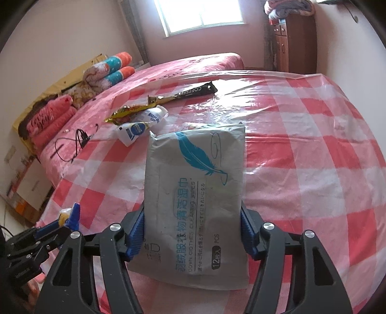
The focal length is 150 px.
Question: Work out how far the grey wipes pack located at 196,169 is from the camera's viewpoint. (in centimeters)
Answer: 10.6

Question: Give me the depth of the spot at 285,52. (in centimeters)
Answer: 96.3

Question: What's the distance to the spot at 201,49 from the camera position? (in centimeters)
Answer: 202.8

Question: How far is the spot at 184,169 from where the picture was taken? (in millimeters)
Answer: 106

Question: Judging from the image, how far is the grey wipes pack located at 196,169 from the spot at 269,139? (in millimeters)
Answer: 114

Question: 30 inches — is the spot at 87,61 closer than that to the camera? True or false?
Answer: false

